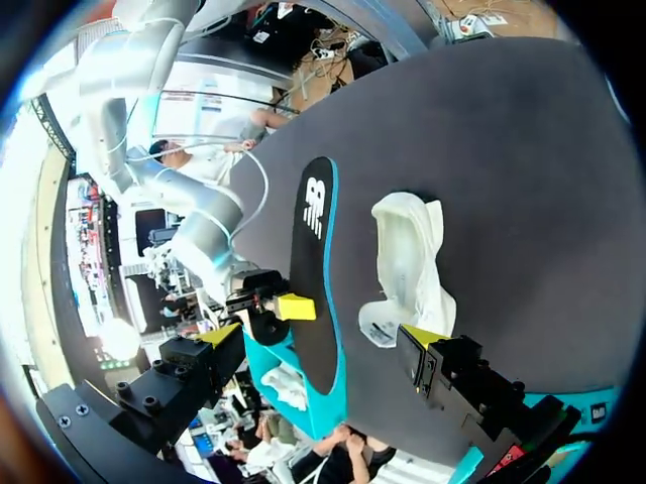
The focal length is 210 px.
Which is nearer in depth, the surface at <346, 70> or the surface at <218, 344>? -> the surface at <218, 344>
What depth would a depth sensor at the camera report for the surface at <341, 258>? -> 48.3cm
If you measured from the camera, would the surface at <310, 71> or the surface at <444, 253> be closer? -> the surface at <444, 253>
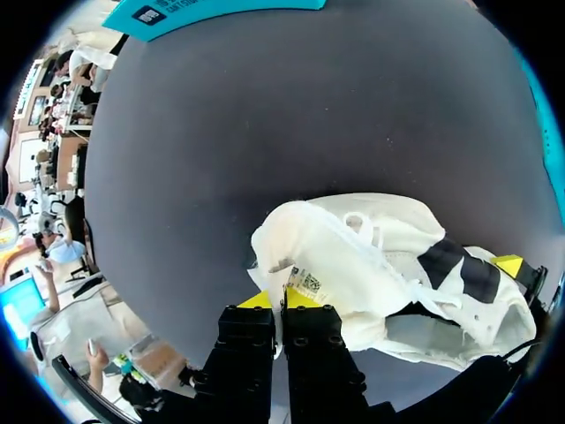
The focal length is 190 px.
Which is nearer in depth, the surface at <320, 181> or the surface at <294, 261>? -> the surface at <294, 261>
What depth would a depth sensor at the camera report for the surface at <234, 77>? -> 15.2cm
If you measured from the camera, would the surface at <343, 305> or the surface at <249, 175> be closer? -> the surface at <343, 305>
